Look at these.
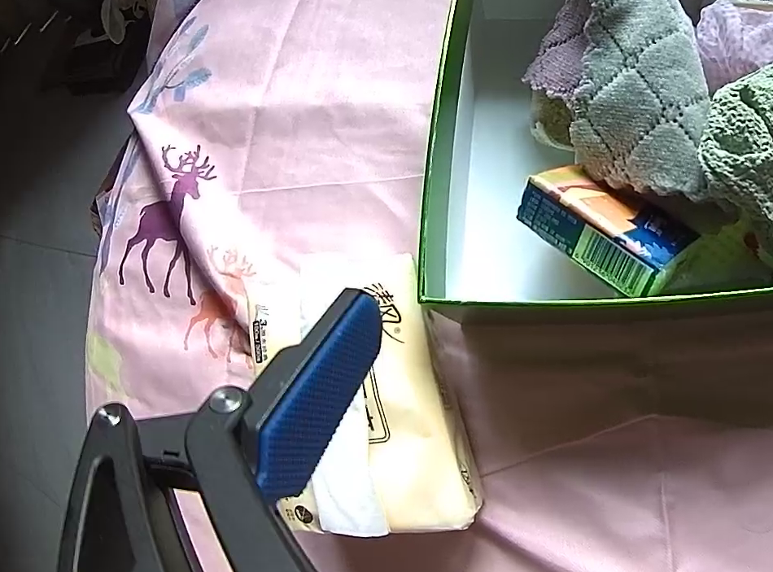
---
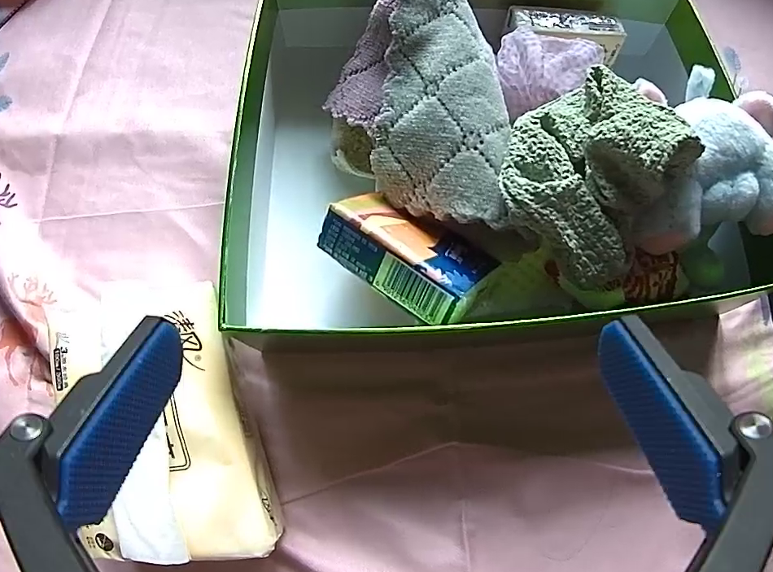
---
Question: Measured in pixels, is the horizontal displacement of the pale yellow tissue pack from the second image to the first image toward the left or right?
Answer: right

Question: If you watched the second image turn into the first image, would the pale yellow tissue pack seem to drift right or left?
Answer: right

